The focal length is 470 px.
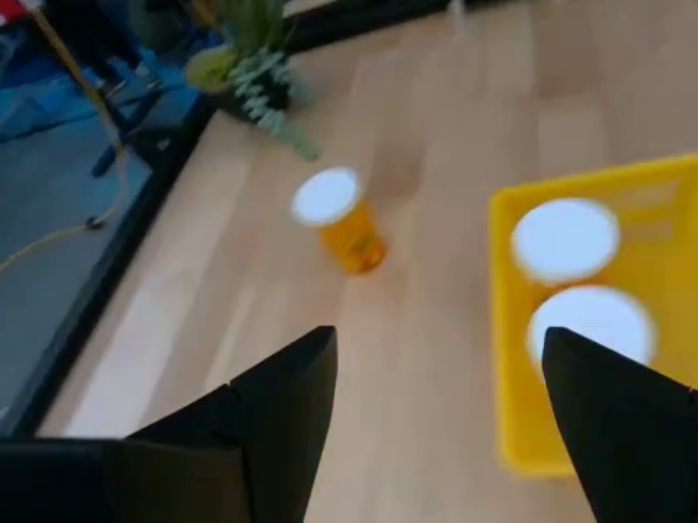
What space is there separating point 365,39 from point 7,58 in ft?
13.147

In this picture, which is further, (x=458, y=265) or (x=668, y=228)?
(x=458, y=265)

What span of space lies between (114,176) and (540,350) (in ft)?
9.534

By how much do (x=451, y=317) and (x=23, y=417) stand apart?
33.8 cm

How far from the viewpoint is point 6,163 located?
3522 mm

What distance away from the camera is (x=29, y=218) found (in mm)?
2803

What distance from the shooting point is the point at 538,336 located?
0.641 ft

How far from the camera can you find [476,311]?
290mm

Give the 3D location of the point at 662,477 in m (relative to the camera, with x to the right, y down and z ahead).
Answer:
(0.044, 0.030, 0.061)

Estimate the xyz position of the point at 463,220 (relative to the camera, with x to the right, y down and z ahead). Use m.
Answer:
(0.084, -0.030, 0.340)

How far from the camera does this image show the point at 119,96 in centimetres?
335.9

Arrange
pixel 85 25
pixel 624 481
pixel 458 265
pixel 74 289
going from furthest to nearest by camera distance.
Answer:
pixel 85 25, pixel 74 289, pixel 458 265, pixel 624 481

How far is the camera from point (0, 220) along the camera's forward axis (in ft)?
9.664

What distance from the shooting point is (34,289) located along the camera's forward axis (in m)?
2.298

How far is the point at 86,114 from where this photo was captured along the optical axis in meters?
3.533

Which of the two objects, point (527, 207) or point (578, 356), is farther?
point (527, 207)

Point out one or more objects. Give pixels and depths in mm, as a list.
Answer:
- table (434, 392): 270 mm

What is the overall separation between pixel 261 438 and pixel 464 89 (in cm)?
43.3
